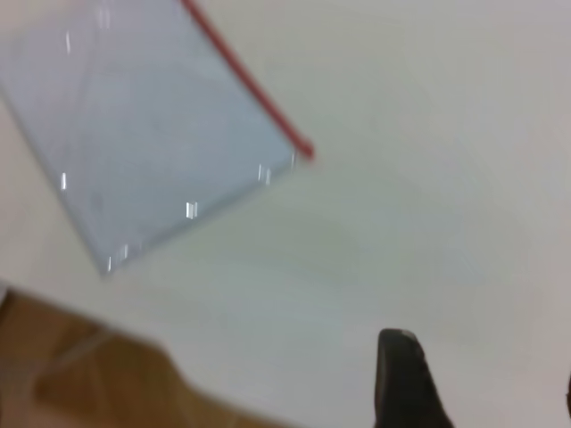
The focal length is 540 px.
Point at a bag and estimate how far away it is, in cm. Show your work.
Position in the image: (143, 125)
Opposite edges: (40, 164), (233, 56)
Size in pixels = sqrt((233 - 40)**2 + (164 - 56)**2) = 221 px
Real size ~ 23.3 cm
Distance from the camera = focal length * real size / size in pixels = 540 * 23.3 / 221 = 56.9 cm
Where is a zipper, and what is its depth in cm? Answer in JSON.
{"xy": [240, 75], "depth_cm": 59.6}
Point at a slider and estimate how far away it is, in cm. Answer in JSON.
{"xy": [305, 153], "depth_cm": 55.7}
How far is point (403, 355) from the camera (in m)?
0.110
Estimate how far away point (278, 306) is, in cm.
48.7
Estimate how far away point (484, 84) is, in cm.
59.7
